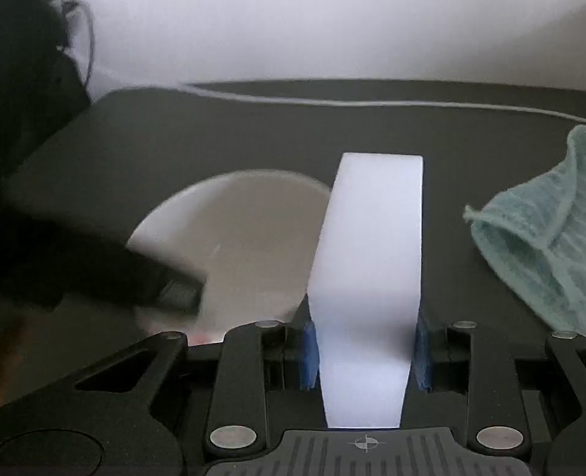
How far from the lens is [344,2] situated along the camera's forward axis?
482 mm

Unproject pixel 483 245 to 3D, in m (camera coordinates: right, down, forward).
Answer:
(0.115, 0.006, 0.257)

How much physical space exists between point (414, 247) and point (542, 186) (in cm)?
21.5

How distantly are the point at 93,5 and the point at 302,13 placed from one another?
36.8 cm

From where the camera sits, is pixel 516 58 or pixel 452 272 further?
pixel 516 58

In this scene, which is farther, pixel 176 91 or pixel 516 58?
pixel 176 91

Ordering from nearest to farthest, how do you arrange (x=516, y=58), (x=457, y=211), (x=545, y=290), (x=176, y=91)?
1. (x=545, y=290)
2. (x=457, y=211)
3. (x=516, y=58)
4. (x=176, y=91)

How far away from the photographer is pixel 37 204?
1.411 feet

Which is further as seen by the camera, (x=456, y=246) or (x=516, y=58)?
(x=516, y=58)

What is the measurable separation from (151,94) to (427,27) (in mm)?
387

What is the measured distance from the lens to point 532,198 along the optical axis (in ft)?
0.87

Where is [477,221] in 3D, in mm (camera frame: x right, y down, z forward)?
(113, -9, 261)

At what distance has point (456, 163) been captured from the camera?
35.5 centimetres

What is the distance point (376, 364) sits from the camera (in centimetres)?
11.9

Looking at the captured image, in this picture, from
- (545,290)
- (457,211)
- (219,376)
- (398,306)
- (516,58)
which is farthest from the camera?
(516,58)

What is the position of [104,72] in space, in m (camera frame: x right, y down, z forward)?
(-0.334, -0.273, 0.691)

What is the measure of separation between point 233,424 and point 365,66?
0.53 meters

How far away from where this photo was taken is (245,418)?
6.7 centimetres

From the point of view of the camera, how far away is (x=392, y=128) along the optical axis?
41.3 cm

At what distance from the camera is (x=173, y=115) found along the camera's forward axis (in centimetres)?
52.4

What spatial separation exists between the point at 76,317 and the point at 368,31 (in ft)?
1.44

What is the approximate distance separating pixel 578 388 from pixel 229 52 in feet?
2.00

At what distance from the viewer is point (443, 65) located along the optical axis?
48.9cm
